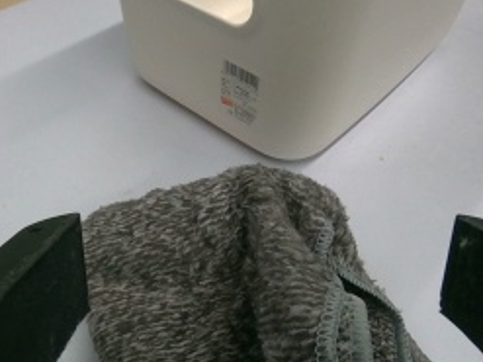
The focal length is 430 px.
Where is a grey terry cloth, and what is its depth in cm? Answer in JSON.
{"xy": [300, 327], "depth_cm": 11.4}
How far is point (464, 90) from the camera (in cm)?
33.8
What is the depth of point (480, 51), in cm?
37.7
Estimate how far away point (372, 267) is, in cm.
23.1
